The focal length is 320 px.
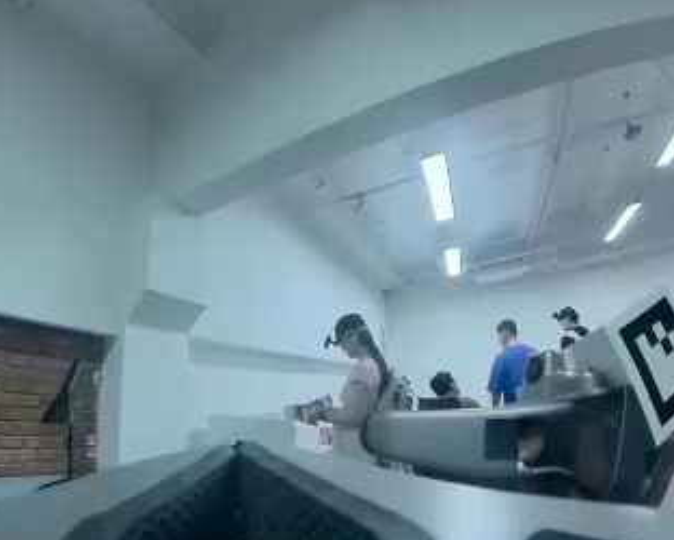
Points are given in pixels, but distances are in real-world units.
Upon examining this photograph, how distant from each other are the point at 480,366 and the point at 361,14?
5350 millimetres

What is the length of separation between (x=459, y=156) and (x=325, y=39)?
2200mm

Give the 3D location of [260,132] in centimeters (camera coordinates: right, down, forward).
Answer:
(-32.5, -63.7, 141.7)

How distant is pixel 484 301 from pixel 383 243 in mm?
2367

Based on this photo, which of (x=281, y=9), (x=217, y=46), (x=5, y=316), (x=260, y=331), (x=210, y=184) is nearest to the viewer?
(x=5, y=316)

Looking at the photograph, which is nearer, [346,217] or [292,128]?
[292,128]

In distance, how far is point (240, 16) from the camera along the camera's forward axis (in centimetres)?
176.3

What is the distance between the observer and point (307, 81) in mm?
1391

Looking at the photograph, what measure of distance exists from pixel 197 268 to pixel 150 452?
38.19 inches

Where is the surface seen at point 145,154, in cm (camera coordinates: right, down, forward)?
(-111.7, -73.4, 169.1)

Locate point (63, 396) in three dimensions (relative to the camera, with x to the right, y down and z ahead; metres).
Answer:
(-0.962, 0.472, 0.853)

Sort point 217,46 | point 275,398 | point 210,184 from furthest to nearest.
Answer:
point 275,398 > point 217,46 > point 210,184

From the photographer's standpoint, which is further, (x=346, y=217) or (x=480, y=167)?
(x=346, y=217)

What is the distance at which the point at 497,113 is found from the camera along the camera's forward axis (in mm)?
2783

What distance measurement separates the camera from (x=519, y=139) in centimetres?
311.6

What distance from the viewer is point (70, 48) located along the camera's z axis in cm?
124.4

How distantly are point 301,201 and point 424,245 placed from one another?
2253 millimetres

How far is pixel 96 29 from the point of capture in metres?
1.322

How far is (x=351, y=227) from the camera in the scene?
4136 mm

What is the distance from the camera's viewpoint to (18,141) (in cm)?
92.9

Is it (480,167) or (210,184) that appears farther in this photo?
(480,167)

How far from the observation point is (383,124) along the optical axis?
133.6 centimetres

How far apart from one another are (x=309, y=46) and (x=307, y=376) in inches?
113.48
